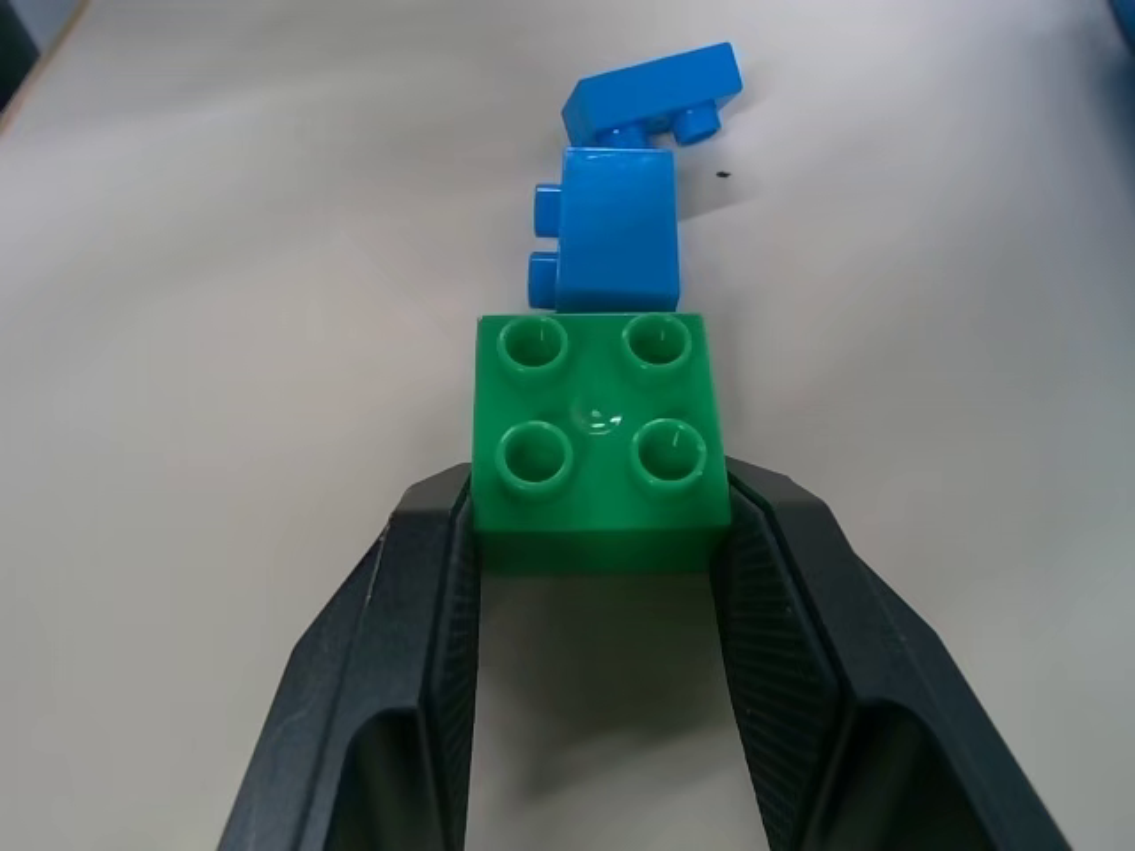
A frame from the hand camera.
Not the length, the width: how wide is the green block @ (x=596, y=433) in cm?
Around 3.0 cm.
